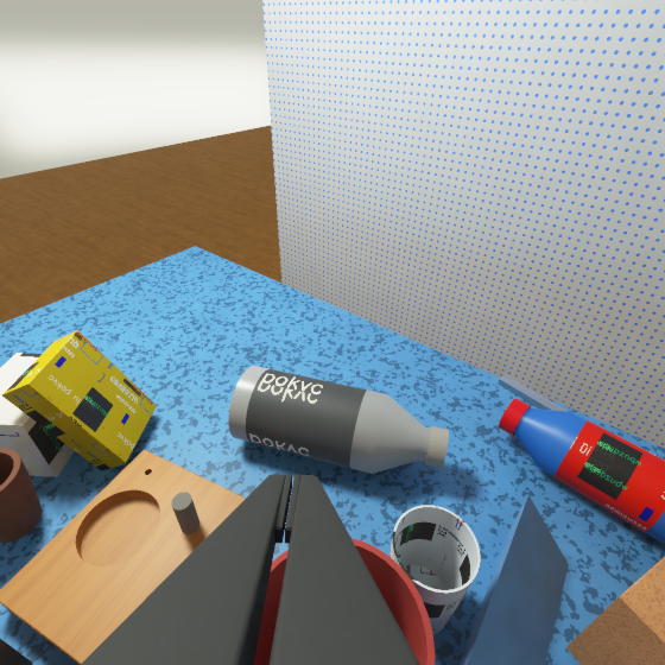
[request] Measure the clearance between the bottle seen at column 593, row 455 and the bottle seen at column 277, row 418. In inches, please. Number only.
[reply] 2.1
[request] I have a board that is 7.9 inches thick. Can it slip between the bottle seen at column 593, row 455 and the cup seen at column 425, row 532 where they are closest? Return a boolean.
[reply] False
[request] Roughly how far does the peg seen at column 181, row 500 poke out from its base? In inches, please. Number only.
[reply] 1.2
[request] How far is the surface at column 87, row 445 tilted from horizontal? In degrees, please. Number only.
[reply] 90
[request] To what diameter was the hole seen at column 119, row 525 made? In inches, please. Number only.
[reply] 2.1
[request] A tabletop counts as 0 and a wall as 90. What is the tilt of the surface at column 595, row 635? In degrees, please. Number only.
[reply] 90
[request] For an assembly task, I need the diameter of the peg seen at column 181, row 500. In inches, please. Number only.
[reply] 0.5
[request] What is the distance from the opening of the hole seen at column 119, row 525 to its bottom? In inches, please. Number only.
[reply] 0.4
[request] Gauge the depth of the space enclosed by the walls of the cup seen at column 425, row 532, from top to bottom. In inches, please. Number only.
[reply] 2.7
